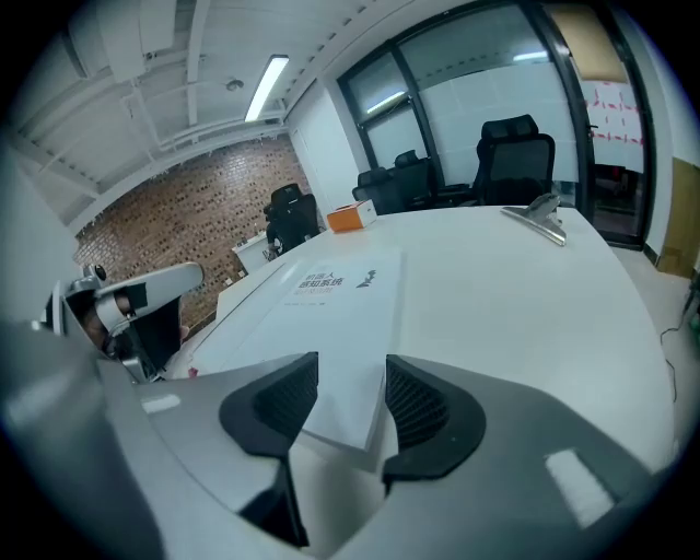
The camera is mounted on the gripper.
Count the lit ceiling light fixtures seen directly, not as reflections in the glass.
One
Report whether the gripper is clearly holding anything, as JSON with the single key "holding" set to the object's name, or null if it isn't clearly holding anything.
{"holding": null}
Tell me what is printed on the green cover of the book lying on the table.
The cover is white, not green; it has Chinese text and a dark graphic.
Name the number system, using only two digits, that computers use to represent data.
Binary
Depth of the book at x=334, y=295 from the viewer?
221 millimetres.
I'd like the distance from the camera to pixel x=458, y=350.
103 millimetres.
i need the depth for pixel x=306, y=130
2168 millimetres.
